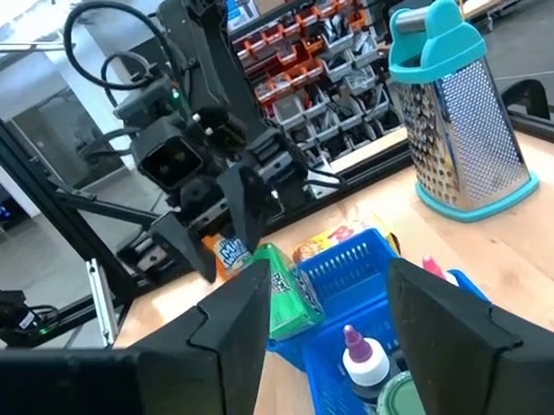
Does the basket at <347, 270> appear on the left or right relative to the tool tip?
right
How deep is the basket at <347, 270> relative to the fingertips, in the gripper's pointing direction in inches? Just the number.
11.2
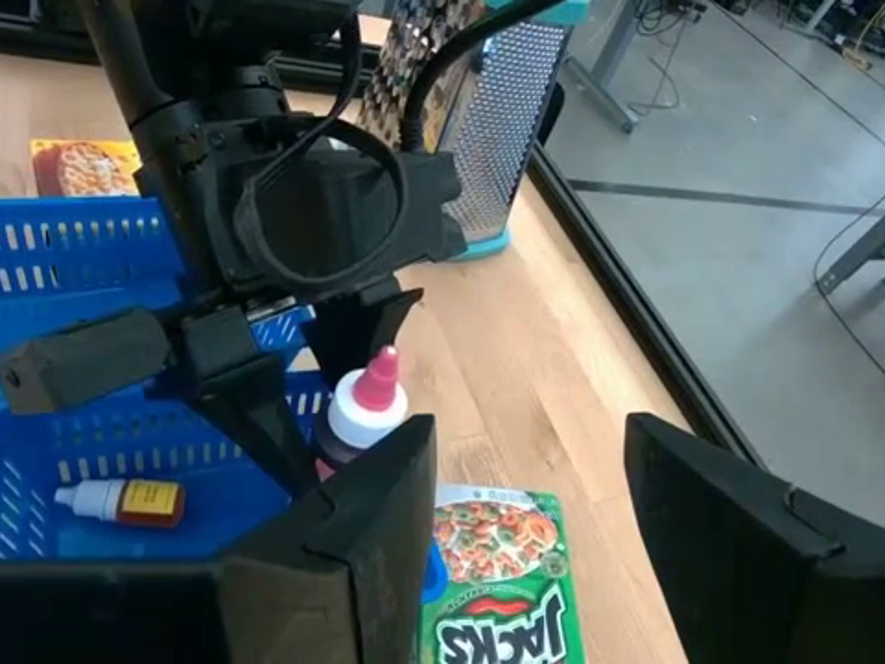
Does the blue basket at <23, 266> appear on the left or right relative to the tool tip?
left
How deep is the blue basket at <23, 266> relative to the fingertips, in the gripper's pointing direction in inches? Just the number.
7.6
